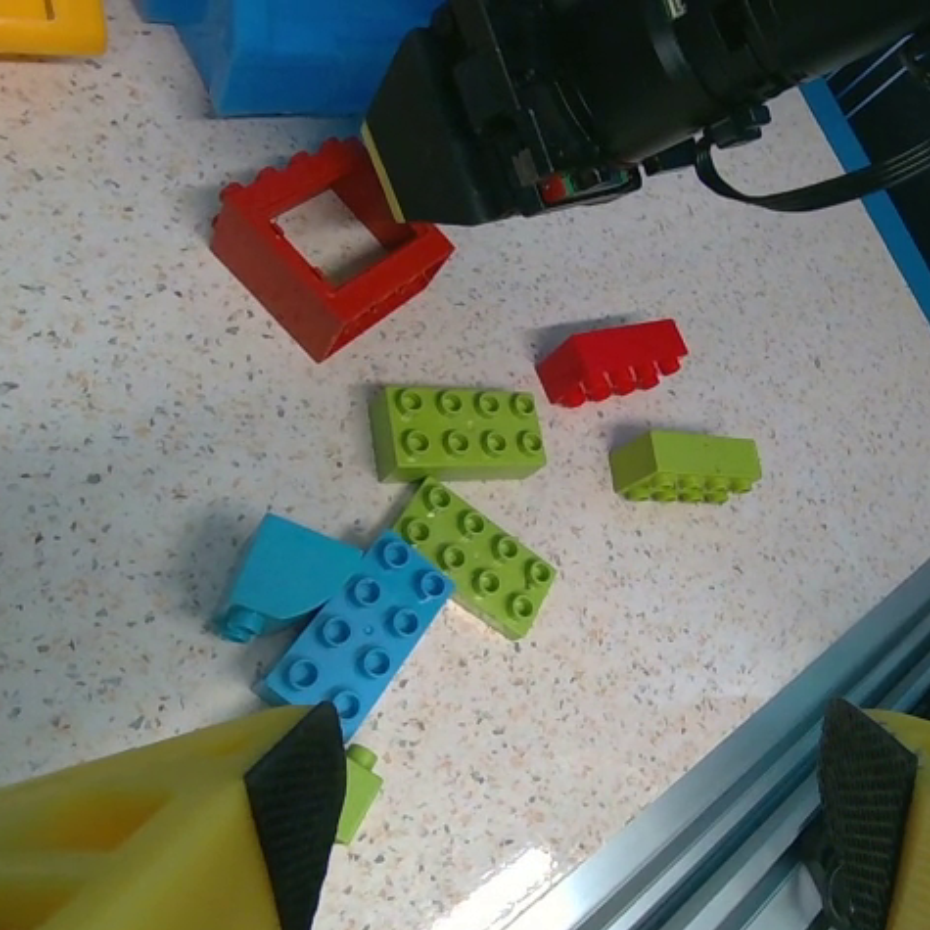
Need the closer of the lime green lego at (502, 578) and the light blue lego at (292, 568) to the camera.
light blue lego
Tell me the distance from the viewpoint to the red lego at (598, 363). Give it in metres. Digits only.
0.322
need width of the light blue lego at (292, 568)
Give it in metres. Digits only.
0.025
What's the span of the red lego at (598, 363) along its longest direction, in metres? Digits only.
0.069
